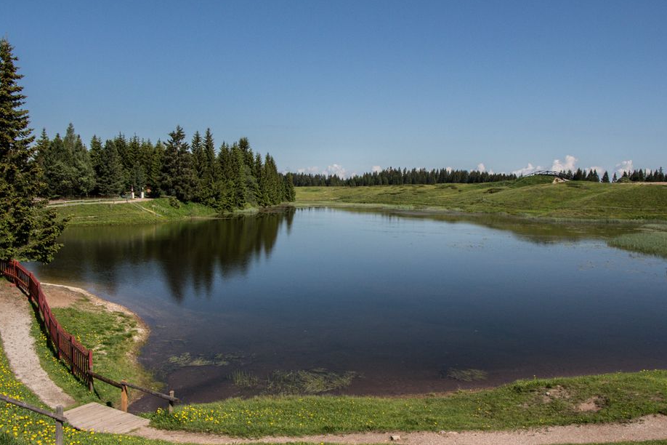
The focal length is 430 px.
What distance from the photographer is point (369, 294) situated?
38.0 metres

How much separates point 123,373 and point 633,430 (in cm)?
2137

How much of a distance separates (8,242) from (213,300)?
14158 mm

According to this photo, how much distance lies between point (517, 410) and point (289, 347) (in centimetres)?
1308

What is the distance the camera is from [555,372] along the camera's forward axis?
2265cm

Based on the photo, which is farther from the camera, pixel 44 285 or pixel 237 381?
pixel 44 285

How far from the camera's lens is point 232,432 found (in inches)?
570

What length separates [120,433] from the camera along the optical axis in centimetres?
1398

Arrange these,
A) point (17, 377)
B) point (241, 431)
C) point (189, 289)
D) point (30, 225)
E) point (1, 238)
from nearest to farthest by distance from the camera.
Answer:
1. point (241, 431)
2. point (17, 377)
3. point (1, 238)
4. point (30, 225)
5. point (189, 289)

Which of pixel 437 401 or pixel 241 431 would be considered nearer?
pixel 241 431

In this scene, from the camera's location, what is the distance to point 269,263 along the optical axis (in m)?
50.6

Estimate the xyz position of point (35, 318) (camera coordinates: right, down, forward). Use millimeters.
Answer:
(-16858, 5447, 24080)

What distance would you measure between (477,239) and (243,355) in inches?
2332

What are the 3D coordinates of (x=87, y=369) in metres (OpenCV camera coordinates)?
(-10.49, 6.25, 18.18)

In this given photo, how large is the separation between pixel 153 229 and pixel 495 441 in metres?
74.3

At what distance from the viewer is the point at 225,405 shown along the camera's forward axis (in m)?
17.1

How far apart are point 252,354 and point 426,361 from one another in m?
9.77

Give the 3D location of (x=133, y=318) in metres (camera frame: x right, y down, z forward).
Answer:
(-13.61, 6.50, 28.96)

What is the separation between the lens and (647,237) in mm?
69942

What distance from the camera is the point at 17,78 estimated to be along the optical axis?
32.0m

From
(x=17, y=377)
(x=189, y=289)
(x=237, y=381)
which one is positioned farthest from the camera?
(x=189, y=289)

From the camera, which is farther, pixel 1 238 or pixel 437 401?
pixel 1 238

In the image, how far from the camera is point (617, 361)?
24.1 metres
